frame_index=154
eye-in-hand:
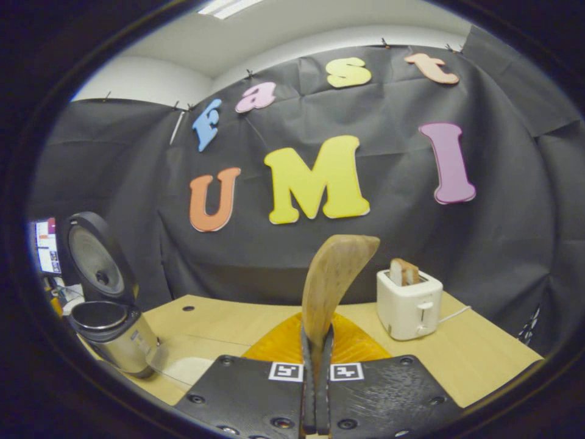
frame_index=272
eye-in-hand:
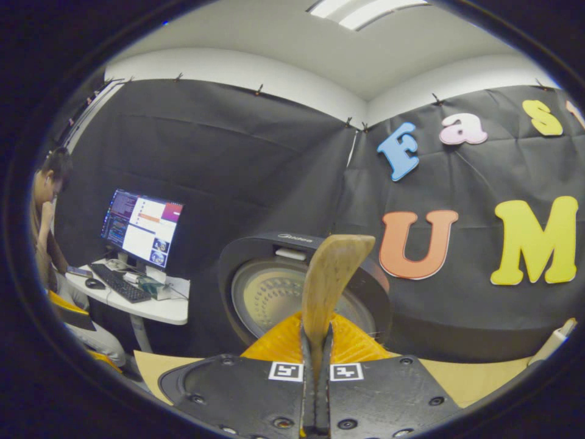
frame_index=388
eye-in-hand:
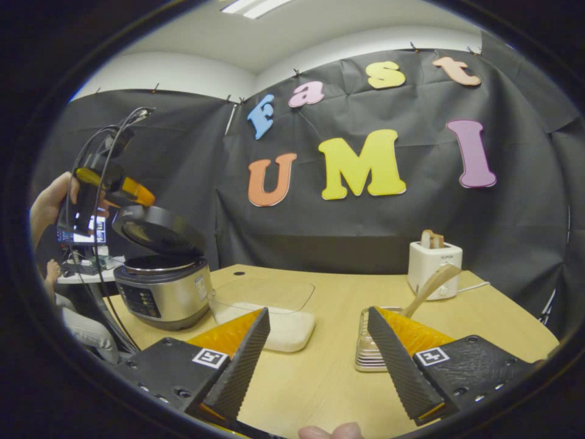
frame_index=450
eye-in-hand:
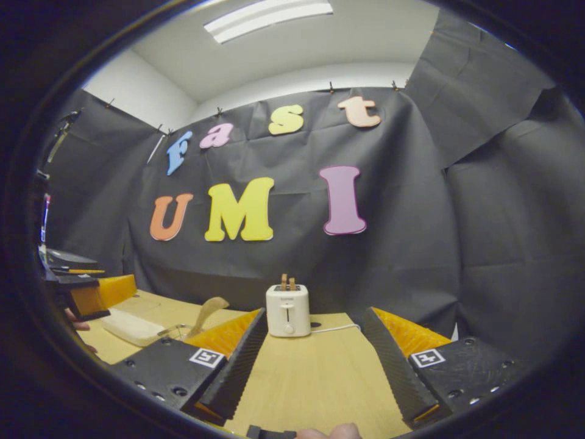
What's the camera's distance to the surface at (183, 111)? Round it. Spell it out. One hundred seventy-two centimetres.
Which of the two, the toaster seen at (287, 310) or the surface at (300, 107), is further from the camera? The surface at (300, 107).
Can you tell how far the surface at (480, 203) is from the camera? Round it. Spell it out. Forty-four centimetres.
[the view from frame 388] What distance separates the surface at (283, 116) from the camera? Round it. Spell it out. Ninety-eight centimetres.
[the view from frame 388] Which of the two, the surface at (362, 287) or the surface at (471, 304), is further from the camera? The surface at (362, 287).
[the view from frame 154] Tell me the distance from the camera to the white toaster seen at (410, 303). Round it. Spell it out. Thirty-five centimetres.
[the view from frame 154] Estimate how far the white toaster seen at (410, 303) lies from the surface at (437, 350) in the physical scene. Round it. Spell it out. Fifteen centimetres.
